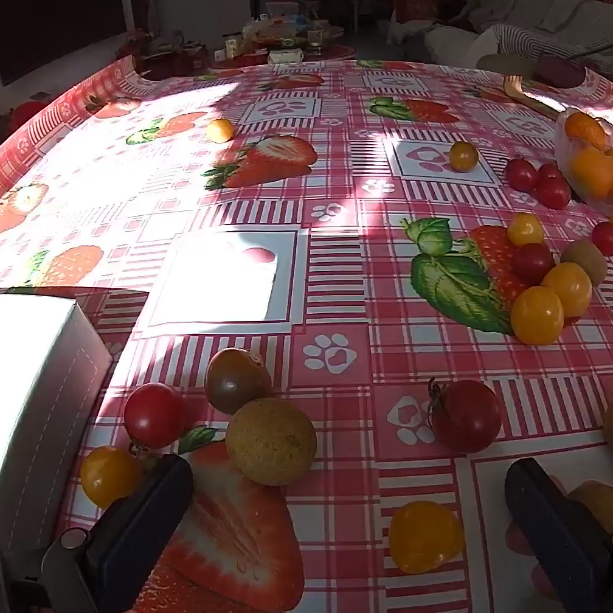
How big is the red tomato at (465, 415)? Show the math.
Physical size ≈ 2.3 cm
Edge pixels: (464, 454), (466, 379)
Size in pixels = √((466 − 464)² + (454 − 379)²) = 75 px
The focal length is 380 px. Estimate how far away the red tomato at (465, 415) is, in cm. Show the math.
Depth = focal length × physical size ÷ size in pixels = 380 × 2.3 ÷ 75 = 11.7 cm
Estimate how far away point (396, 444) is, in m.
0.12
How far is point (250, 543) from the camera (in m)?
0.10
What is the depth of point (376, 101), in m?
0.32
